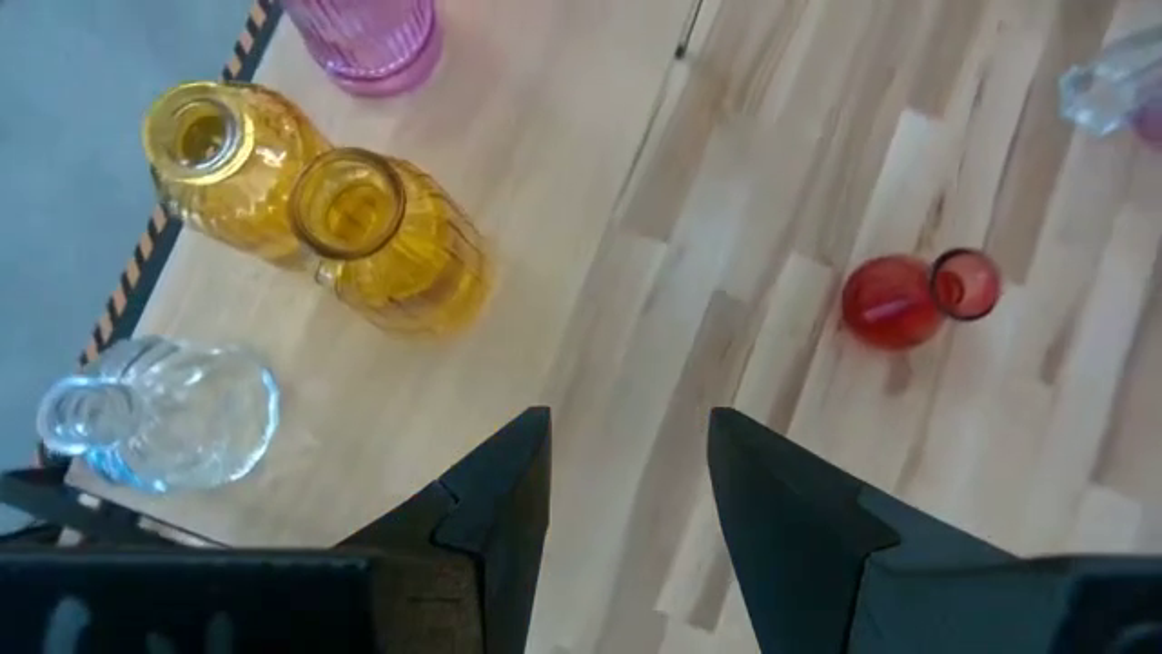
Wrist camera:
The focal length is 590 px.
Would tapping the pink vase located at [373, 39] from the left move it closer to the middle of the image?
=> yes
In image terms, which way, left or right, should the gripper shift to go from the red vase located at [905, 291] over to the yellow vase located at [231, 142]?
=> left
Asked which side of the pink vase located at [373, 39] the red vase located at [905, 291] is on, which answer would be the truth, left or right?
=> right
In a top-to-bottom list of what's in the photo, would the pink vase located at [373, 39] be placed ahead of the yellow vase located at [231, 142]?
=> yes
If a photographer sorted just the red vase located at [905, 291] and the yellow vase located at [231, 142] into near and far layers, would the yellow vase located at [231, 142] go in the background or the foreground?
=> the foreground
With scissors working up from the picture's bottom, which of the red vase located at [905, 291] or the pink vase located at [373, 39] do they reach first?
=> the red vase
